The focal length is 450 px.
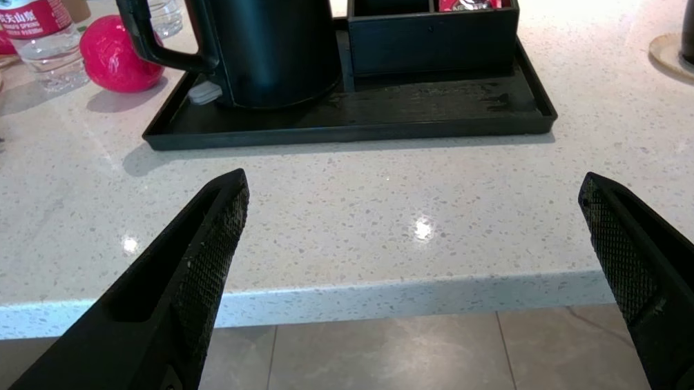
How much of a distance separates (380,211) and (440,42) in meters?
0.212

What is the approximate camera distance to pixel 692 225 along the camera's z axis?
0.947 ft

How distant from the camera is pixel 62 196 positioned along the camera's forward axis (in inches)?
14.21

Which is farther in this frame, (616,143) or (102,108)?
(102,108)

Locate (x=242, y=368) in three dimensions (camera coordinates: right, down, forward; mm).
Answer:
(-274, 460, 1192)

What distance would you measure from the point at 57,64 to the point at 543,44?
0.516 m

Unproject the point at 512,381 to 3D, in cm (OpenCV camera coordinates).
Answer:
(40.6, 45.6, 105.4)

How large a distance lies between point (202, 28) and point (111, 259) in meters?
0.194

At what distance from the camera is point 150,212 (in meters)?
0.336

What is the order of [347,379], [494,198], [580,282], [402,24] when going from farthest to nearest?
[347,379] → [402,24] → [494,198] → [580,282]

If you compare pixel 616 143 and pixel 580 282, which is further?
pixel 616 143

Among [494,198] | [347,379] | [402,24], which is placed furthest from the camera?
[347,379]

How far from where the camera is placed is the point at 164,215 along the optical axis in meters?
0.332

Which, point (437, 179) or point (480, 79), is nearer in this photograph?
point (437, 179)

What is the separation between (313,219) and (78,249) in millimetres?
161

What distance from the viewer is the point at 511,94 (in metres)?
0.415

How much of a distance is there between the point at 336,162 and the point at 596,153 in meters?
0.210

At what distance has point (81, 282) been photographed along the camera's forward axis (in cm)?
29.5

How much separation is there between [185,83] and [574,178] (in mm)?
363

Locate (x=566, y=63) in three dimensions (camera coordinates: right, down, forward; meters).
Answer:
(0.232, -0.138, 0.460)

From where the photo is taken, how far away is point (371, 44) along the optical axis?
43.4cm

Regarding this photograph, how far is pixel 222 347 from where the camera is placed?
123.4 centimetres

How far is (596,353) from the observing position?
1.066 meters
